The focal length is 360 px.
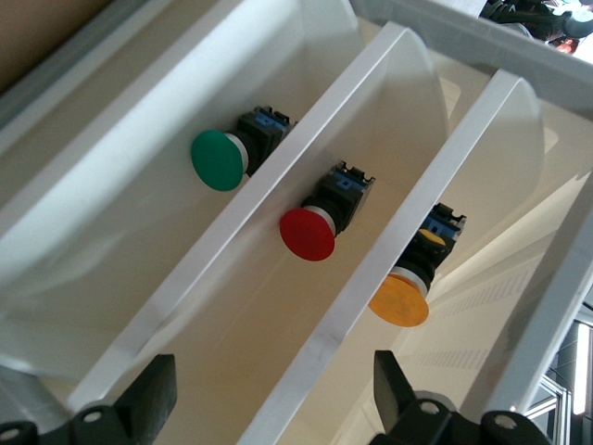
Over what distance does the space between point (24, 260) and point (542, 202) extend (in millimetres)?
297

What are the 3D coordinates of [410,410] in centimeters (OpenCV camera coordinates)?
(3.3, 5.5, 10.7)

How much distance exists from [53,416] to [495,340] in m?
0.19

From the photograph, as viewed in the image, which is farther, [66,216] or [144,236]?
[144,236]

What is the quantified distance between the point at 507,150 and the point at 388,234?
120 mm

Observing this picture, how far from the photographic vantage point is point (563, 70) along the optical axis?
17.3 cm

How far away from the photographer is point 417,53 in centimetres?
20.1

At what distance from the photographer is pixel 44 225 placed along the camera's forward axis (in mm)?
163

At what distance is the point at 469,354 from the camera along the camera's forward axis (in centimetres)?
17.8

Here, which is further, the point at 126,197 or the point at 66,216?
the point at 126,197

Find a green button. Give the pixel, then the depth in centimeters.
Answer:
(220, 159), 21.4 centimeters

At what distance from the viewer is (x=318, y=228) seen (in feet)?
0.72

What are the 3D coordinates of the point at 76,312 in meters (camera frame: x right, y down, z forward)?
(-0.132, 0.051, 0.210)

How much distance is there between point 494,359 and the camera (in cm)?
14.8

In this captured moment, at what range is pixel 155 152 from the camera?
0.19 meters

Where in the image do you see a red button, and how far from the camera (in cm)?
[308, 234], 22.5 cm

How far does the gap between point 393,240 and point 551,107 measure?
0.393 feet

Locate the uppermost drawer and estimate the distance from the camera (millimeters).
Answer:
[473, 315], 211 millimeters

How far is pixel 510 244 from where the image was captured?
9.42 inches

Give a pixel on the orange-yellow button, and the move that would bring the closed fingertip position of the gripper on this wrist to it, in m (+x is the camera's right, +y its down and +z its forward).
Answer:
(400, 297), offset (0.068, -0.022, 0.040)

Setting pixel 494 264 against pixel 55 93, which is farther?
pixel 494 264
